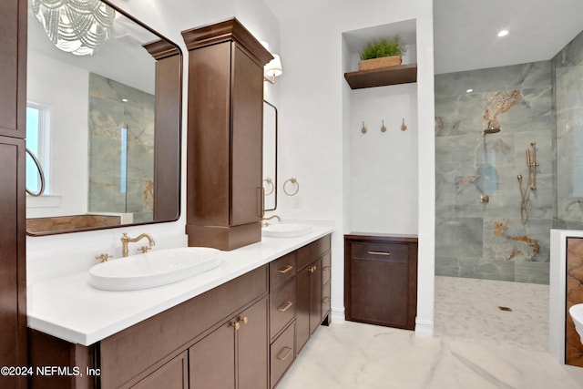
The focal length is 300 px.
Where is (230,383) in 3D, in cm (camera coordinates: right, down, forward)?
(-26, 81, 130)

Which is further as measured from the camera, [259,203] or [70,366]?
[259,203]

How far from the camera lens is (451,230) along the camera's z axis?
14.3ft

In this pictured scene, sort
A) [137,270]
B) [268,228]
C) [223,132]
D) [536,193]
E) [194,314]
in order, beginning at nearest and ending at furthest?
[194,314]
[137,270]
[223,132]
[268,228]
[536,193]

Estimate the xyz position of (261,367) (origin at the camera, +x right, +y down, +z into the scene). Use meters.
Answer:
(-0.15, 0.90, 1.58)

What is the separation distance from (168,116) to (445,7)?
284 centimetres

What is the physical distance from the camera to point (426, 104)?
2580mm

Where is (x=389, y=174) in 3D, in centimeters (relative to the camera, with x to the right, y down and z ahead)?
(101, -21, 313)

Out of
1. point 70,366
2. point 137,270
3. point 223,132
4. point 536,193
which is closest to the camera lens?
point 70,366

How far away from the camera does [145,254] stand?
145 centimetres

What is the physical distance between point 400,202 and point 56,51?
2.86 m

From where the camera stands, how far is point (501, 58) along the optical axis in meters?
3.93

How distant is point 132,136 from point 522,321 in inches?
142

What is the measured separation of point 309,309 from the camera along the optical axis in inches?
90.0

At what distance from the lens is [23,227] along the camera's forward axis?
850mm

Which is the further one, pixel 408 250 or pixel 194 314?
pixel 408 250

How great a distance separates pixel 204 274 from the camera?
4.04ft

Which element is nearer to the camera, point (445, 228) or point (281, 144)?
point (281, 144)

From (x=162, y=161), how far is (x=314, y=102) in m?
1.71

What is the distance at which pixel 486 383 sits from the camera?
1908mm

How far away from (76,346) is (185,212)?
115 centimetres

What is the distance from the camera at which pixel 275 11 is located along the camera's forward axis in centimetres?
294

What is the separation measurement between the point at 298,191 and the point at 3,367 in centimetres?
242
